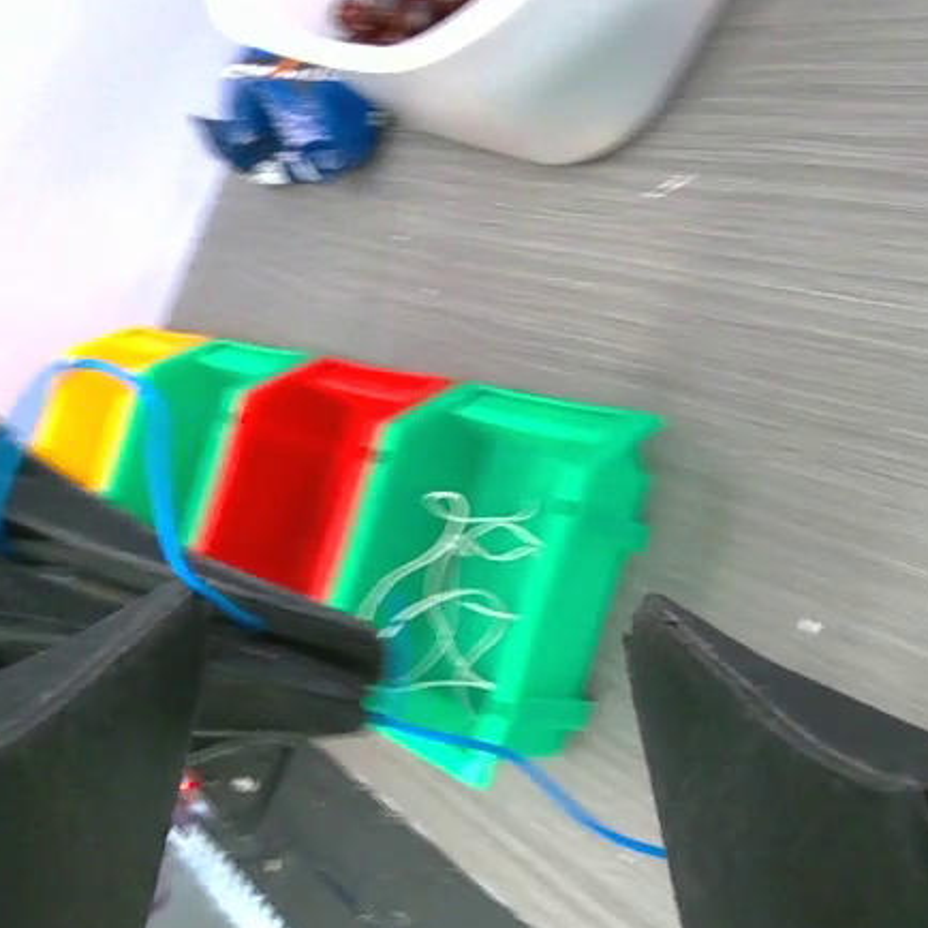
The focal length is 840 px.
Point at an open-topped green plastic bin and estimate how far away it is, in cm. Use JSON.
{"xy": [520, 497], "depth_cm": 45.4}
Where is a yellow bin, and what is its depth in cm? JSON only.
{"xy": [88, 413], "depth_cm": 65.5}
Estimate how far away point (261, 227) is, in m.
0.658
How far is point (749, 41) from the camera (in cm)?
42.7
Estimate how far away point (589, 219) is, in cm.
46.7
